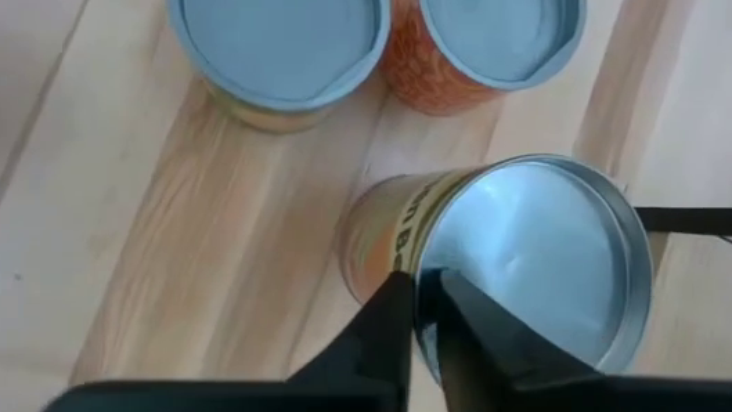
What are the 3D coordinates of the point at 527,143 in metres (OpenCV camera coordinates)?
(0.078, -0.030, 0.214)

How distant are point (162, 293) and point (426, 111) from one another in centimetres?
13.3

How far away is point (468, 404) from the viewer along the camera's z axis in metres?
0.08

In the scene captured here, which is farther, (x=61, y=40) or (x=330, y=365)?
(x=61, y=40)

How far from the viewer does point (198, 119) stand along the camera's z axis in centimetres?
17.8

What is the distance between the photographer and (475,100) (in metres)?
0.17

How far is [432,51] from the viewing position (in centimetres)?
15.2

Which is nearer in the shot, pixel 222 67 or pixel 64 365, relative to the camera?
pixel 222 67

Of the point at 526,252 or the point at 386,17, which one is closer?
the point at 526,252

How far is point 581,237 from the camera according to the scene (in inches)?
4.57

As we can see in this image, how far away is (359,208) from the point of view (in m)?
0.18

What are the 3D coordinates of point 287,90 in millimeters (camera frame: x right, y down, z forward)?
(-24, -34, 135)

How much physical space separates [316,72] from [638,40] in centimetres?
18.6

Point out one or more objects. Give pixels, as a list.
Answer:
- tall orange can [386,234]

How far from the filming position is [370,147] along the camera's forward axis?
0.20m

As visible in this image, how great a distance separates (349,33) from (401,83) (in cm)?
5.2

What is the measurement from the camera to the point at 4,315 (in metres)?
0.16

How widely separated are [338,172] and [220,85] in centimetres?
7.2
